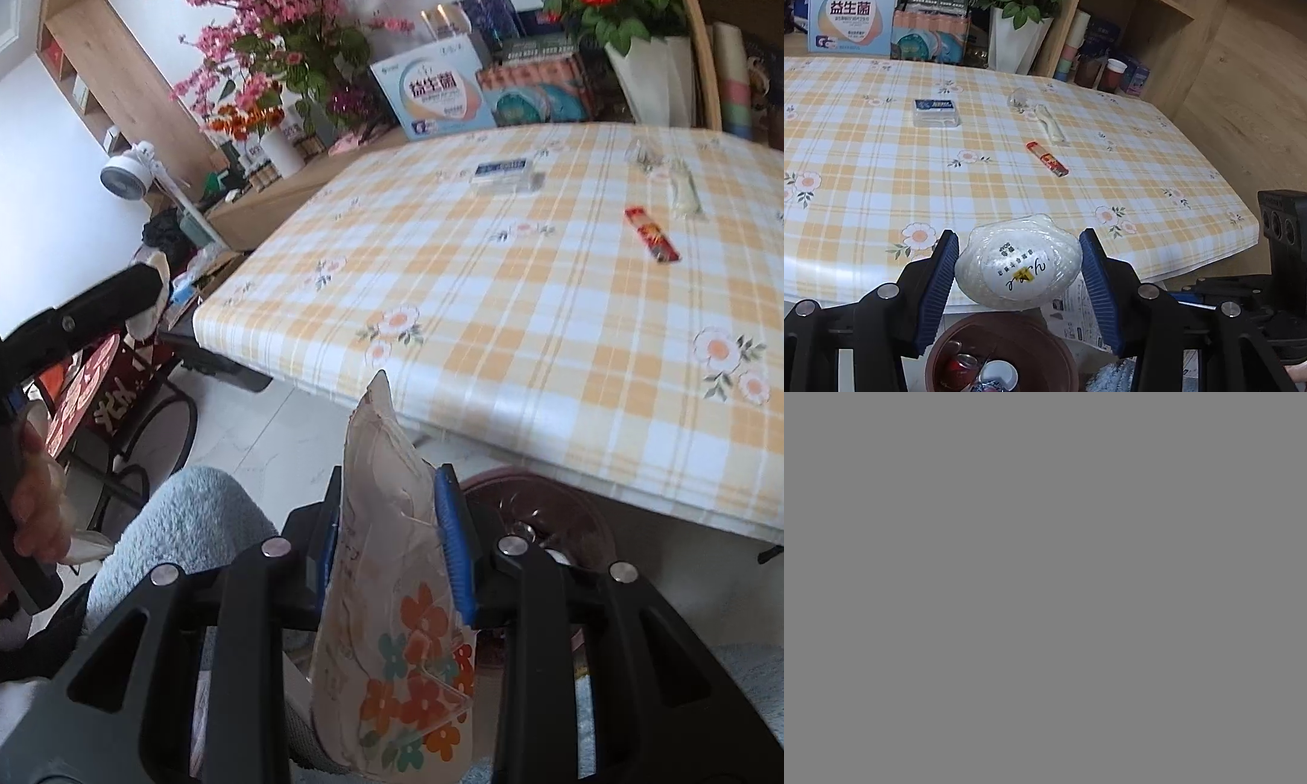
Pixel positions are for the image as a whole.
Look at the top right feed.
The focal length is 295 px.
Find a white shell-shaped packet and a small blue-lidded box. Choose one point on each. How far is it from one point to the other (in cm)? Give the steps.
White shell-shaped packet: pixel (1019, 262), depth ≈ 11.2 cm
Small blue-lidded box: pixel (936, 113), depth ≈ 47.4 cm
Gap in the image plane ≈ 17.8 cm
Depth gap = 47.4 − 11.2 = 36.2 cm
Straight-line distance = √(gap in the image plane² + depth gap²) = √(17.8² + 36.2²) = 40.3 cm
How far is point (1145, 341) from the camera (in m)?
0.057
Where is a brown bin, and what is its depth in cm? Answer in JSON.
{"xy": [1057, 363], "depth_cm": 45.7}
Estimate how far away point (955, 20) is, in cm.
65.9
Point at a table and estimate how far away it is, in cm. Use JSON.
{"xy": [837, 147], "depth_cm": 37.8}
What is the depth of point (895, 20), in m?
0.631
